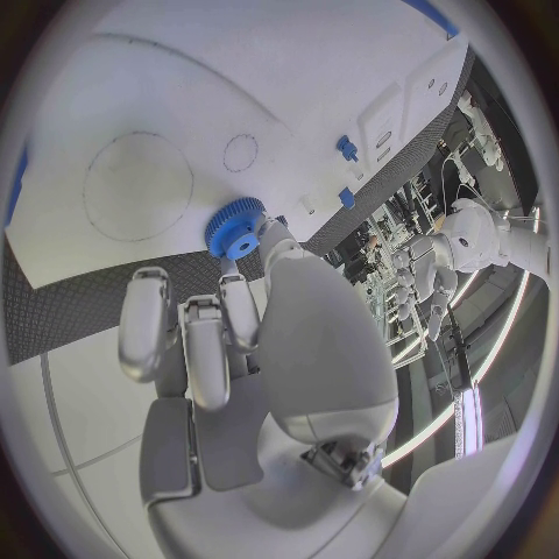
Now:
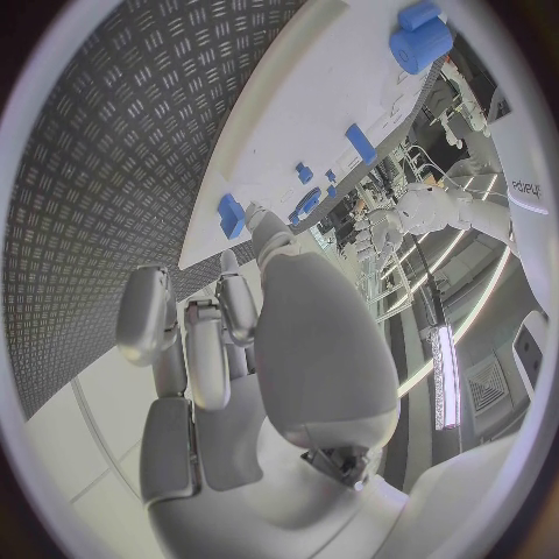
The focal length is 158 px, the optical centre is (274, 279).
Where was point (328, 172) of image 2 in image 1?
[345, 138]
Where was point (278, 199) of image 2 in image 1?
[221, 152]
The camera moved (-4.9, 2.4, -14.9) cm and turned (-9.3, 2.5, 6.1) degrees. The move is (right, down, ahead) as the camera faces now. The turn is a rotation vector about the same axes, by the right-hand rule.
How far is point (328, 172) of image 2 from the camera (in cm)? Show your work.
In image 1: (345, 138)
Lens distortion: too large to triangulate
Estimated depth ≈ 24.9 cm
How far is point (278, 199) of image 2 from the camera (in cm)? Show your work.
In image 1: (221, 152)
Lens distortion: too large to triangulate
Estimated depth ≈ 21.6 cm
